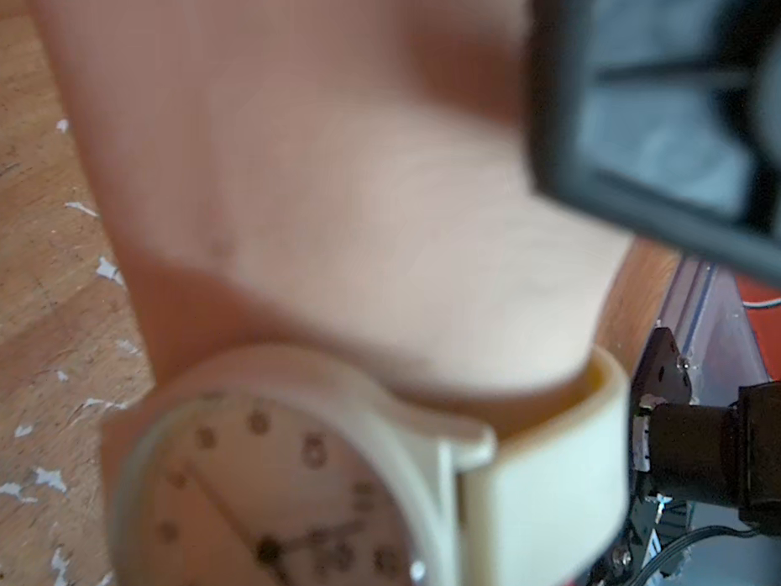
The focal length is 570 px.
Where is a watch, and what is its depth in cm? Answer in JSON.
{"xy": [339, 545], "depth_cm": 5.1}
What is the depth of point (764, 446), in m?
0.36
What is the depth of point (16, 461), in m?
0.16
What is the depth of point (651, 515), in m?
0.40
